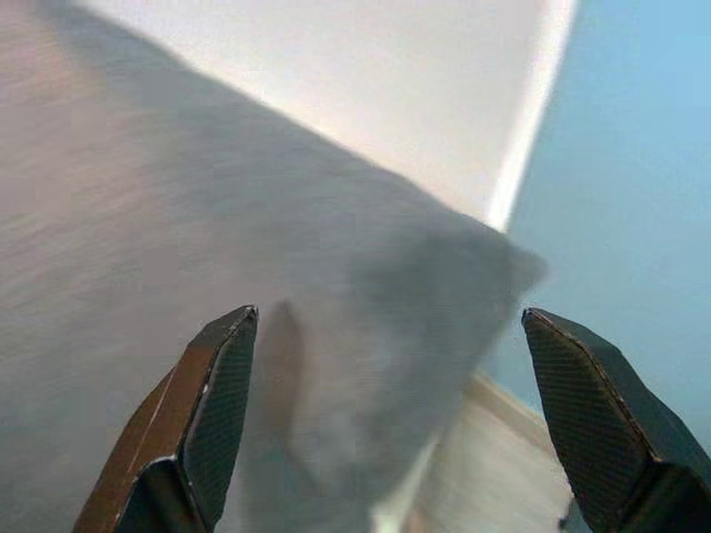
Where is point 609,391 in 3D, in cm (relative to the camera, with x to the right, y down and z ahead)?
(4.3, 2.2, 7.7)

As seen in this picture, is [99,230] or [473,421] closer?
[99,230]

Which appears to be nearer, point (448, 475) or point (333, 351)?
point (333, 351)

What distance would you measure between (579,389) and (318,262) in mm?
86

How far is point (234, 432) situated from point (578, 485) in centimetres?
6.7

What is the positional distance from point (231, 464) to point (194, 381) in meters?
0.020

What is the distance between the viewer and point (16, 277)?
10.8cm

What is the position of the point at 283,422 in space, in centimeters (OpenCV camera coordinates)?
(-2.0, 4.5, 12.4)

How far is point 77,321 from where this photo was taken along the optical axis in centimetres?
10.9

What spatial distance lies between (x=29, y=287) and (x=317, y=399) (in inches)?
3.10

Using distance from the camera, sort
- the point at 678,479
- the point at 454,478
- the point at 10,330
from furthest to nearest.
the point at 454,478, the point at 10,330, the point at 678,479

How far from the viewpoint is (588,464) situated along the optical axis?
0.082 meters

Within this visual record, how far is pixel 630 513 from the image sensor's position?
7.1cm

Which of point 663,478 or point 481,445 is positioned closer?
point 663,478

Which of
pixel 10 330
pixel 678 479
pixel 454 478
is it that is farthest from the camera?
pixel 454 478

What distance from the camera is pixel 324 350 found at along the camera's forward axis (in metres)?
0.137

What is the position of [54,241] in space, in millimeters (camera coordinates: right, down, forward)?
(-77, -5, 114)

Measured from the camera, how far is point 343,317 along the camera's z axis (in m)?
0.145

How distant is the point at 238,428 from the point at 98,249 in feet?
0.206

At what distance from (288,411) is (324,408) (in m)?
0.011

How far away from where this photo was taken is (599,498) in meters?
0.078

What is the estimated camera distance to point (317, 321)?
0.139 meters

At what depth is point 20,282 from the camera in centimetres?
10.8
